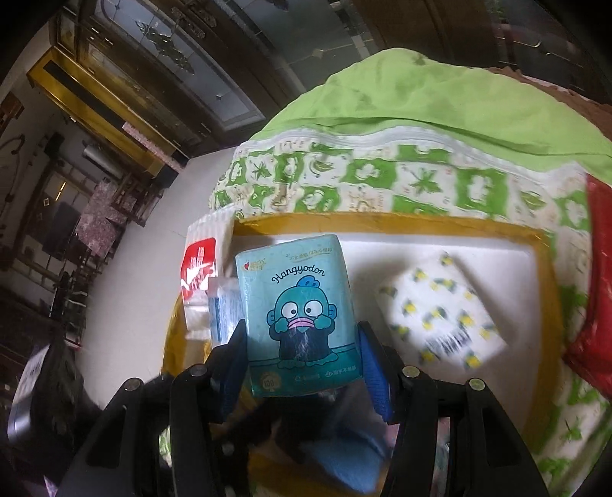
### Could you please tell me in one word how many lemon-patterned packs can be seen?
One

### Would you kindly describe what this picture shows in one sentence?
A black gripper with blue-tipped fingers holds a teal cartoon-print pack above a yellow-rimmed white box containing other packs, set on a green and white patterned cloth in a room.

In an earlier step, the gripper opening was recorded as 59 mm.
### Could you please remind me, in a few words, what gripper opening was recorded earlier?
59 mm

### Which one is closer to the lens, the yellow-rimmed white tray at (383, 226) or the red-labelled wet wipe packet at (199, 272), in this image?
the yellow-rimmed white tray

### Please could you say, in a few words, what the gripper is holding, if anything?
A teal Hangyodon pack

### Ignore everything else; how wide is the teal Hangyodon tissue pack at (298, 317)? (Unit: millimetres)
51 mm

